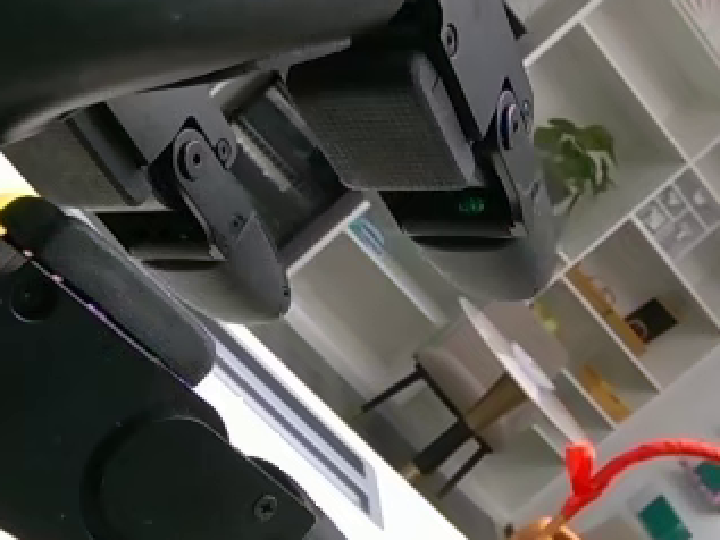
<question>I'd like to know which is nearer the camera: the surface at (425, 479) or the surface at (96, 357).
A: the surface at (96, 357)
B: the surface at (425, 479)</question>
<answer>A</answer>
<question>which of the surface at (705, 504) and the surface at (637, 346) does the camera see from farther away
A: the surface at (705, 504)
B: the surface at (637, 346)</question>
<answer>B</answer>
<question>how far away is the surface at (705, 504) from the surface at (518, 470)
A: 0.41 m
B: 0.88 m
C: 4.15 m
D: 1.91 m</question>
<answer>B</answer>
